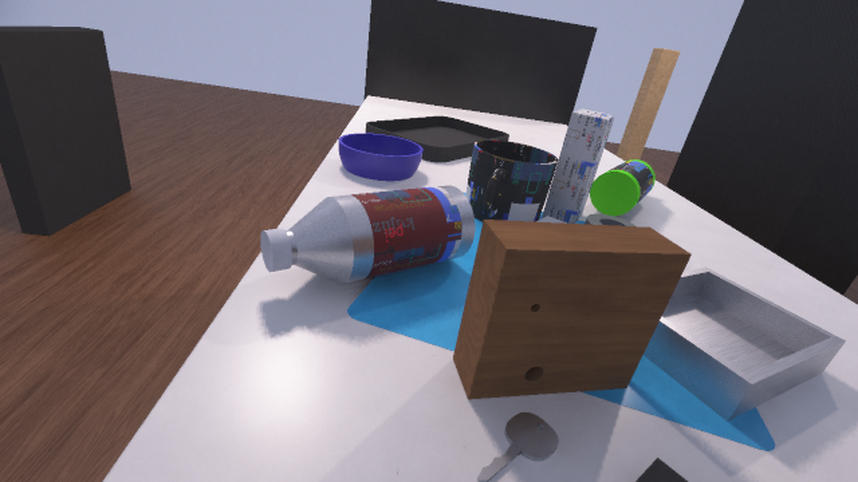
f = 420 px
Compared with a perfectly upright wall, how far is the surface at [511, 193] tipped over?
2°
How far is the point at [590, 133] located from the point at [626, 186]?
122 mm
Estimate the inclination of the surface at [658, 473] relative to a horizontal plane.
0°
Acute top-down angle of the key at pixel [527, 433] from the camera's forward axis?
45°
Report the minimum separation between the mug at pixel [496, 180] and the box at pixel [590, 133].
5 mm
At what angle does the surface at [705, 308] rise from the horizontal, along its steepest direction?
1°
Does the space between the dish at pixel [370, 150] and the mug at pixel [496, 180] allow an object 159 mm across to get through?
No
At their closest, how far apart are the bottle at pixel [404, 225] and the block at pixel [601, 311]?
85 mm
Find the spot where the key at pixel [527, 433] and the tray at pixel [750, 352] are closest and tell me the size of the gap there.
115 mm
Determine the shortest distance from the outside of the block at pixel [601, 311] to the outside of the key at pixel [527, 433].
13 mm
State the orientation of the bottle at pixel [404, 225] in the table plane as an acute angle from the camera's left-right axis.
35°
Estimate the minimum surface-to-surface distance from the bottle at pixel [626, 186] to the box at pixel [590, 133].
33 mm
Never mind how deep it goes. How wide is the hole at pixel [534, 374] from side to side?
12 mm
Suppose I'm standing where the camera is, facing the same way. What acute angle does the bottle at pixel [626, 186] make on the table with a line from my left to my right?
53°
